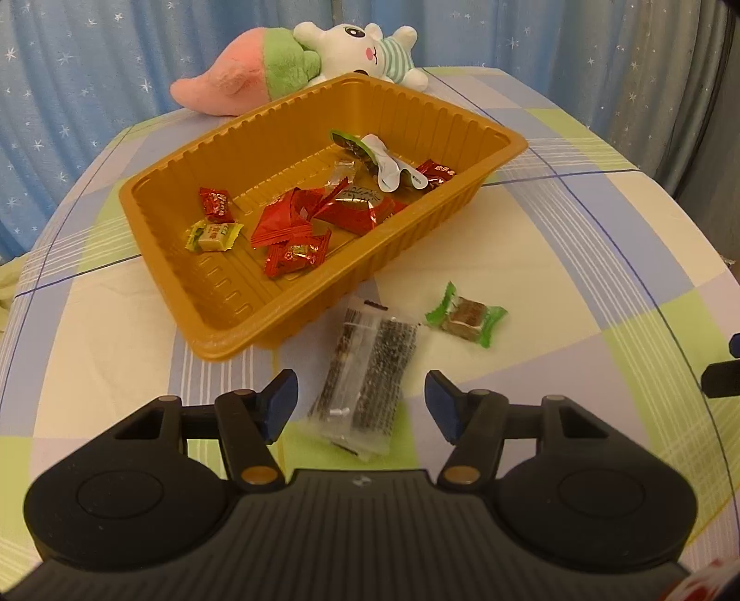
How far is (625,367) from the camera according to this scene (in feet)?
0.58

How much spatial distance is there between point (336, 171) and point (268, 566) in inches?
11.75

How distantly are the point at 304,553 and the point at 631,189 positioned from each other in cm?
43.7

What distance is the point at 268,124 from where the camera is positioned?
0.954ft

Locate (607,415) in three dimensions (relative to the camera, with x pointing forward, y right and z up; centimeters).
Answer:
(16.2, 15.0, -7.5)

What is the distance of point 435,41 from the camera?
22.19 inches

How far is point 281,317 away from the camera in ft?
0.49

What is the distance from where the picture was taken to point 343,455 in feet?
0.55

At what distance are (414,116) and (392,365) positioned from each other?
0.24 metres

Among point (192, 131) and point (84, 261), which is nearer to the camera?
point (84, 261)

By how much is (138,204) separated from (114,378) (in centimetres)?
13.5

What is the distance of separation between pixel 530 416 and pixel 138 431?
0.11 m

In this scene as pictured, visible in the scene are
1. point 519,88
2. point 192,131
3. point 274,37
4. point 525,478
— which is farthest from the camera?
point 519,88

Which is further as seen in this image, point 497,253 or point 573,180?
point 573,180

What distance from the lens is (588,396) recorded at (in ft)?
0.56

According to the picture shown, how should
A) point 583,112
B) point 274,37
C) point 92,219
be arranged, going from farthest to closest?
1. point 583,112
2. point 274,37
3. point 92,219

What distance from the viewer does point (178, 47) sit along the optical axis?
48.1 cm

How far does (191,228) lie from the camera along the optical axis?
28.4 cm

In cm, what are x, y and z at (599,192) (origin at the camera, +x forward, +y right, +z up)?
(29.1, 25.1, 10.6)

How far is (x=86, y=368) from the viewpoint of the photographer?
204mm

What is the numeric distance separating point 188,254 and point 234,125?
12.5 centimetres

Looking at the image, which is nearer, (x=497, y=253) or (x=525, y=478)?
(x=525, y=478)

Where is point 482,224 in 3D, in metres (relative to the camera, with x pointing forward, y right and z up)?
(0.268, 0.100, 0.056)
